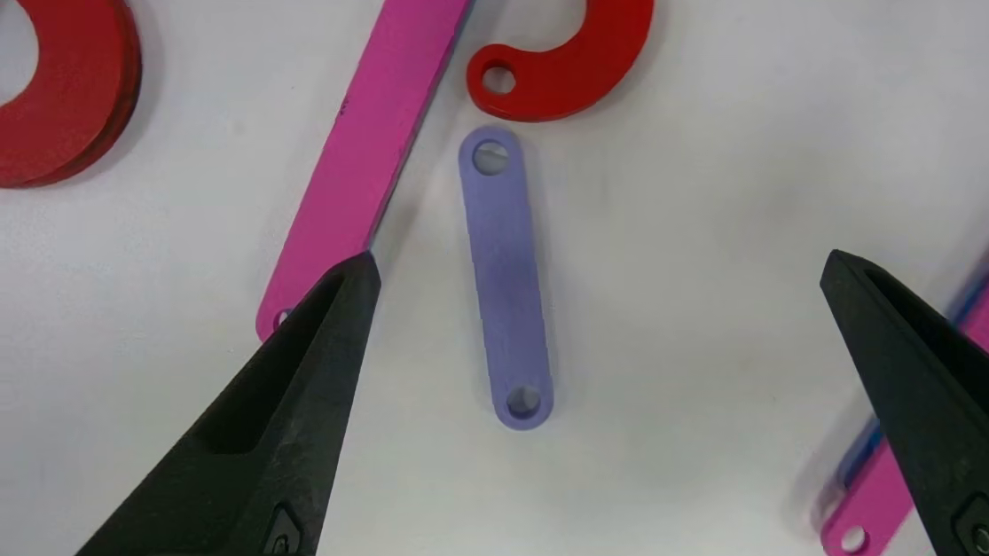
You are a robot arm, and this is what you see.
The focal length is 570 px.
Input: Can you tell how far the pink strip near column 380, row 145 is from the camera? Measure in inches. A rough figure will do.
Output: 6 inches
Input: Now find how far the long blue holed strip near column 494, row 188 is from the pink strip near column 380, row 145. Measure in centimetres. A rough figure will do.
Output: 3 centimetres
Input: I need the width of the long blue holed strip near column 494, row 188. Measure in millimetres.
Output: 18 millimetres
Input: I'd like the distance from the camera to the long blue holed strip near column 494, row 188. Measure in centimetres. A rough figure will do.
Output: 16 centimetres
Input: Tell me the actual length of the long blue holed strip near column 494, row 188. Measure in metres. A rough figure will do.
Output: 0.09 metres
